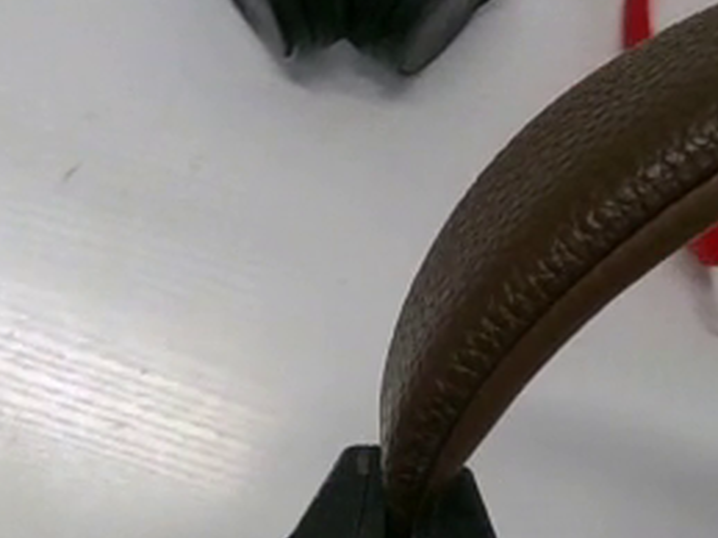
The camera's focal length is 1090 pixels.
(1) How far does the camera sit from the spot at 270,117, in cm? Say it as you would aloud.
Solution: Forty-eight centimetres
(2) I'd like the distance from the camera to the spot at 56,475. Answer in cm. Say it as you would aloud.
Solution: Forty-four centimetres
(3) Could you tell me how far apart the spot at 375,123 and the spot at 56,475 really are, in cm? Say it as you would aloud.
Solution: Twenty centimetres
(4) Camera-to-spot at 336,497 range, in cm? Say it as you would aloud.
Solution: Thirteen centimetres
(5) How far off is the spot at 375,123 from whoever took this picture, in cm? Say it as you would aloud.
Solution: Forty-eight centimetres
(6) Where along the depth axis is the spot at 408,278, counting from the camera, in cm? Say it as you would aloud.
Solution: Forty-seven centimetres
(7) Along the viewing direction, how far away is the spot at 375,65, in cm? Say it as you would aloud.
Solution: Forty-nine centimetres
